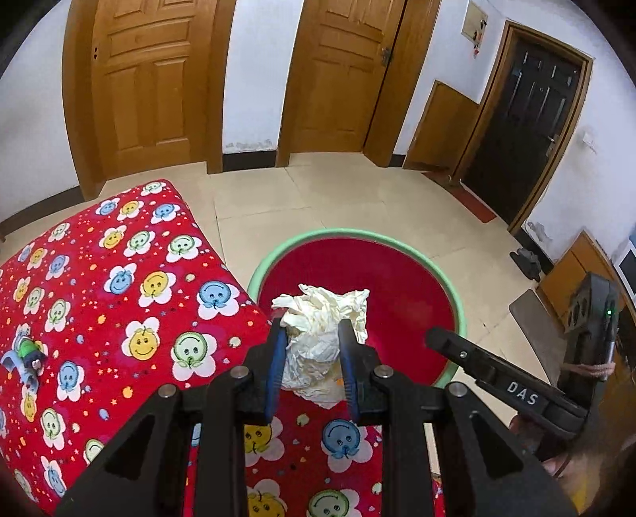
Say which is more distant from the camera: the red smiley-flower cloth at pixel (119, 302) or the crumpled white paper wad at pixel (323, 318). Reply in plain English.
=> Looking at the red smiley-flower cloth at pixel (119, 302) and the crumpled white paper wad at pixel (323, 318), the one further back is the red smiley-flower cloth.
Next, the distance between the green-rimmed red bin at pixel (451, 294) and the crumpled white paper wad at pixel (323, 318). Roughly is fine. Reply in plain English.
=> The green-rimmed red bin at pixel (451, 294) and the crumpled white paper wad at pixel (323, 318) sit about 9 inches from each other.
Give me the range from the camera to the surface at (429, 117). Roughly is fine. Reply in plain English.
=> The distance from the camera to the surface at (429, 117) is 64 inches.
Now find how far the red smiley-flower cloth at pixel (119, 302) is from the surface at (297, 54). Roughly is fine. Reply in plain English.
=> Straight-line distance, the surface at (297, 54) to the red smiley-flower cloth at pixel (119, 302): 57 inches.
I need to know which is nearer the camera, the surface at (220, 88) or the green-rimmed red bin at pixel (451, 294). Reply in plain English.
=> Measured from the camera, the closer of the surface at (220, 88) and the green-rimmed red bin at pixel (451, 294) is the green-rimmed red bin at pixel (451, 294).
